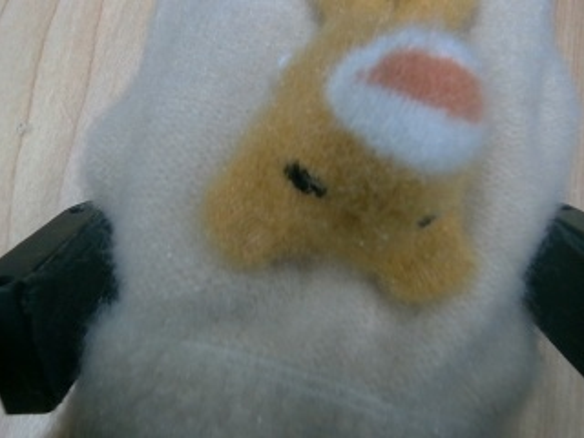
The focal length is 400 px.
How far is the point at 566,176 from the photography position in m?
0.102

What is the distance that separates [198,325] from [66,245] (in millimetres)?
26

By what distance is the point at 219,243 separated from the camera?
67mm

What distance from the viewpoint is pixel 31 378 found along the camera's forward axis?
0.195 ft

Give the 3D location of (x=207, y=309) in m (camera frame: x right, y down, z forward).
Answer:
(-0.014, 0.015, 0.066)

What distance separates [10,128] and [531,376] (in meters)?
0.141

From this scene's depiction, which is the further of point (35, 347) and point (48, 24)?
point (48, 24)

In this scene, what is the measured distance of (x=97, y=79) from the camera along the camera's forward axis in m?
0.109

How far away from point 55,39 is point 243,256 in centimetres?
9.6

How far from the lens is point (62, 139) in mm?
104

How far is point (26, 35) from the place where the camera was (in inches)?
4.45

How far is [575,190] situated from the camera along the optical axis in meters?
0.102

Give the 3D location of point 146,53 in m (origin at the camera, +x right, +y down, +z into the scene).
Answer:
(-0.041, -0.047, 0.110)

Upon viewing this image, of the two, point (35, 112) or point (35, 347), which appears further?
point (35, 112)

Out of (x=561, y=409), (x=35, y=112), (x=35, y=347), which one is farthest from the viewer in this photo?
(x=35, y=112)

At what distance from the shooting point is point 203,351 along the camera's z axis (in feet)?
0.216

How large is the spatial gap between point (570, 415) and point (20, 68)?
0.163 meters
